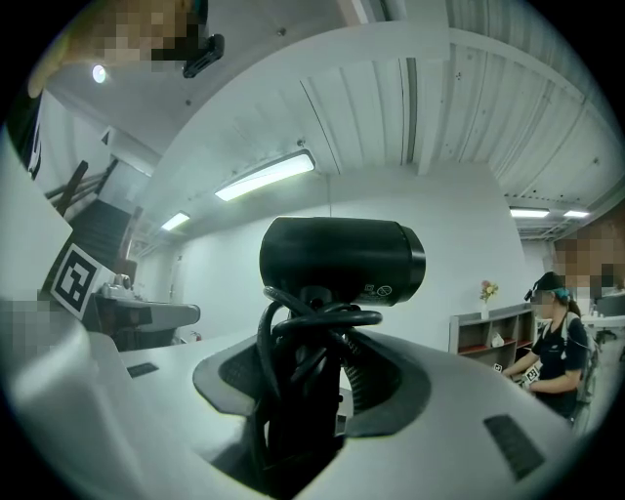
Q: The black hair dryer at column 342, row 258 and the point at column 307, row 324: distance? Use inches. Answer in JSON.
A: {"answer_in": 2.0}
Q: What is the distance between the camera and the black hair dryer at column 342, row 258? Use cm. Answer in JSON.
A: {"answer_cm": 10.2}
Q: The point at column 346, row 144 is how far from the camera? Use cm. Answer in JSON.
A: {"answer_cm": 123.3}
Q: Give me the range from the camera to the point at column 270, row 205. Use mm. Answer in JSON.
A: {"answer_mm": 1904}
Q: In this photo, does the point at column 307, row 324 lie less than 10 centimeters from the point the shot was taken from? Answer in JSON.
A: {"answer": true}
